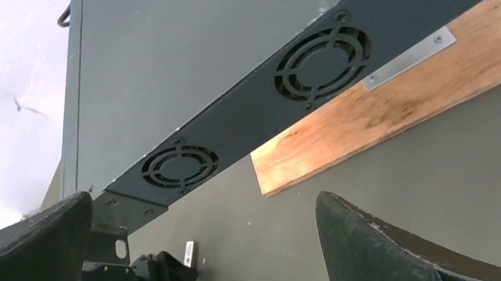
lateral correction for the wooden board at (357, 120): right
lens-to-wooden board at (357, 120) distance: 42.9 cm
